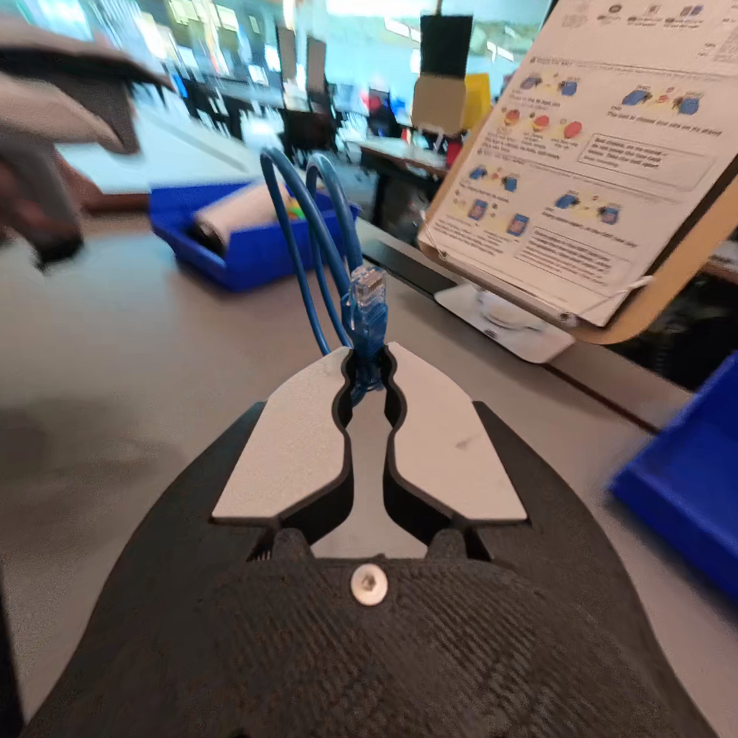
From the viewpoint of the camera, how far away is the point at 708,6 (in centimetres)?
34.4

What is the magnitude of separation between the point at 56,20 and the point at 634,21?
22.231 feet

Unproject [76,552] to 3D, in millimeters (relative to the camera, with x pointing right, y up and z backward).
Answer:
(-201, -126, -213)

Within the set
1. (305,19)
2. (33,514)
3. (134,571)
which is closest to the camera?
(134,571)

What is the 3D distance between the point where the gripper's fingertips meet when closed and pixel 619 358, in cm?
59.2

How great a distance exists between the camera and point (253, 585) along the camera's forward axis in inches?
1.95

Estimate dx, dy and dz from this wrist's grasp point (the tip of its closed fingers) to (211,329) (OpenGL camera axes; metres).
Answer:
(-0.209, 0.045, -0.266)

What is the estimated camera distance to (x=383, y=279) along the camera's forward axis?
4.21 inches

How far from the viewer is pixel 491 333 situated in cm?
51.5

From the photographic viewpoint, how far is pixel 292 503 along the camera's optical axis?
0.217 feet

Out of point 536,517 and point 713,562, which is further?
point 713,562

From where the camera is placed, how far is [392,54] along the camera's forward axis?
4986 millimetres

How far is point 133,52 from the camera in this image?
3850 millimetres

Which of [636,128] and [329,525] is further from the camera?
[636,128]

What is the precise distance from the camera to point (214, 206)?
0.57 meters

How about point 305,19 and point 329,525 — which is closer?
point 329,525

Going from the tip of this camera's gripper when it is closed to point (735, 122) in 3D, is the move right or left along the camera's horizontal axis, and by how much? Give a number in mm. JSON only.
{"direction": "right", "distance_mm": 383}

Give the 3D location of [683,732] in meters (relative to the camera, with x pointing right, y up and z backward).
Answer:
(0.040, -0.046, -0.039)

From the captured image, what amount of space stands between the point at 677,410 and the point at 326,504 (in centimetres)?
61.1

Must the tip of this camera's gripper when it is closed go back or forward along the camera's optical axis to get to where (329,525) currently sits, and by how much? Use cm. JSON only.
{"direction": "back", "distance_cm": 7.0}

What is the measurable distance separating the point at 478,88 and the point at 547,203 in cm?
186.8

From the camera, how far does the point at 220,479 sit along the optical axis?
71 mm

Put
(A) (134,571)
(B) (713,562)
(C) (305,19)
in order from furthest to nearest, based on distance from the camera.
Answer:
(C) (305,19) → (B) (713,562) → (A) (134,571)

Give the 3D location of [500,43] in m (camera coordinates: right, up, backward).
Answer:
(2.032, 5.038, -4.794)

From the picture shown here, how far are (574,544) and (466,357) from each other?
42.4 centimetres

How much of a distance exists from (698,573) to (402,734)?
1.351 ft
